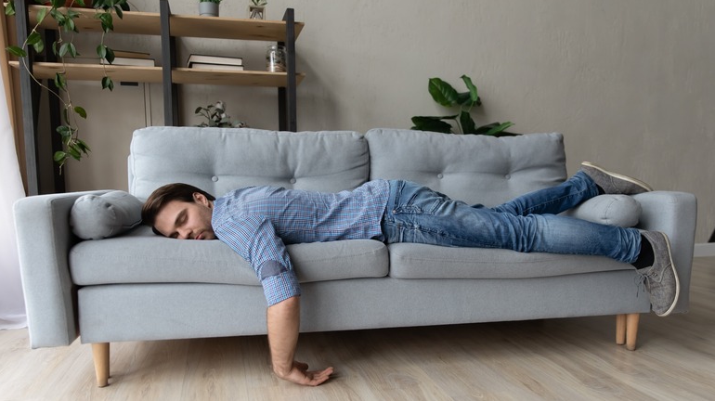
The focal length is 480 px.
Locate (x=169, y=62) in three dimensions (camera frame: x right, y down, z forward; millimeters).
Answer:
(-860, -631, 2215)

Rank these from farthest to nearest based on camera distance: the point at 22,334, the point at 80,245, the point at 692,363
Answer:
1. the point at 22,334
2. the point at 692,363
3. the point at 80,245

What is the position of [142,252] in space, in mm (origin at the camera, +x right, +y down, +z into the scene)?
(-592, 144, 1333)

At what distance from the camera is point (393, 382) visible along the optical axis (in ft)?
4.65

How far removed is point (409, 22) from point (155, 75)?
1.45 metres

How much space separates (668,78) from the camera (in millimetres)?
3293

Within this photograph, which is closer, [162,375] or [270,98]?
[162,375]

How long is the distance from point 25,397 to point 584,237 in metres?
1.71

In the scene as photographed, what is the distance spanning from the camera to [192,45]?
2.58m

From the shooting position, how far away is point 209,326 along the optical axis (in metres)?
1.39

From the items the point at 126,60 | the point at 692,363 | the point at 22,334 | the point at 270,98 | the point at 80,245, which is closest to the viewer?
the point at 80,245

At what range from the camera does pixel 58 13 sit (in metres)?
2.04

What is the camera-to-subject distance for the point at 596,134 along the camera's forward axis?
3.21 metres

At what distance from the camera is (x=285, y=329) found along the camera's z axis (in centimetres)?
129

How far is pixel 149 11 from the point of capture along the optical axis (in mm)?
2524

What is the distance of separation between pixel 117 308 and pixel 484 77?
7.97 feet

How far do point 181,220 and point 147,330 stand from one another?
1.08ft

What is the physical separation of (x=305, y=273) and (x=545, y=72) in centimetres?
239

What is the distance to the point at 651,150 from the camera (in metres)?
3.31

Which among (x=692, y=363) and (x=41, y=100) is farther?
(x=41, y=100)

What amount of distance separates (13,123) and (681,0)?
4040mm

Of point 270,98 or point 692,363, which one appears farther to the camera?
point 270,98

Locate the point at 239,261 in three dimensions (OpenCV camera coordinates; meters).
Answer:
(-0.33, 0.17, 1.37)
